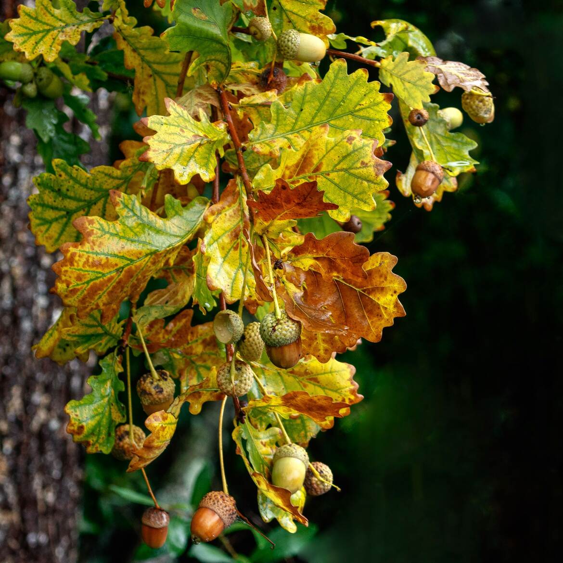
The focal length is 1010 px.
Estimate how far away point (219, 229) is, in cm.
42.7
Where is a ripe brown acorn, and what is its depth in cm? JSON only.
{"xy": [212, 516], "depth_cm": 44.6}
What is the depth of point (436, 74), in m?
0.514
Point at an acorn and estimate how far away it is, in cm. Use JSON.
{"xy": [281, 339], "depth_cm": 40.3}
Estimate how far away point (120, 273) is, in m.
0.438
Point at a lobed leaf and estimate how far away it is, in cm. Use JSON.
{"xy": [122, 253], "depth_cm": 43.7}
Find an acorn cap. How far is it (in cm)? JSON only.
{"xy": [279, 330], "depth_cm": 40.3}
